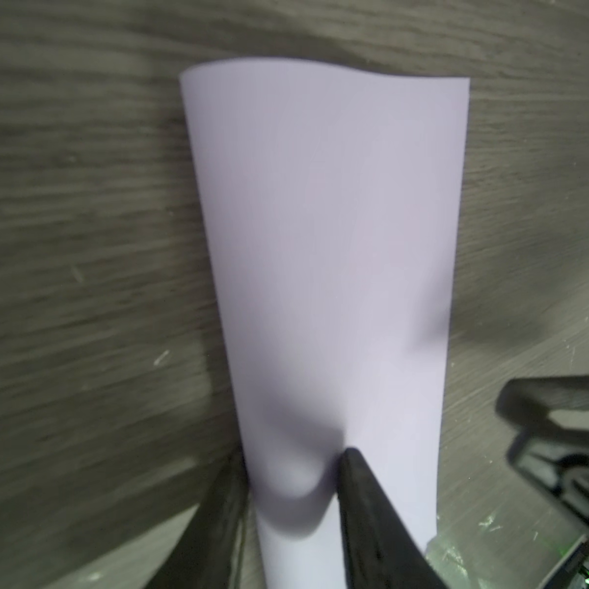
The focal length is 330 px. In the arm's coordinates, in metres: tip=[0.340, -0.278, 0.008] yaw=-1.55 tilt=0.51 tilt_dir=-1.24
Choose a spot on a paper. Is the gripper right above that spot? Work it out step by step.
Paper: at (329, 150)
Going straight down, the gripper lands at: (285, 472)
Offset right in the picture: about 0.010 m
Offset up in the picture: about 0.081 m
Picture right, in the arm's axes = (cos(yaw), sin(yaw)) = (cos(-1.55), sin(-1.55)) = (0.021, -1.000)
Picture up, in the arm's axes = (-sin(yaw), cos(yaw)) = (1.000, 0.021)
Move = offset right * picture right + offset up * picture up = 0.010 * (0.021, -1.000) + 0.081 * (1.000, 0.021) = (0.081, -0.008) m
New position = tip + move = (0.340, -0.278) + (0.081, -0.008) = (0.421, -0.286) m
Length of the move = sqrt(0.081^2 + (-0.008)^2) = 0.081 m
Lined up (within 0.02 m)? 0.081 >= 0.02, so no
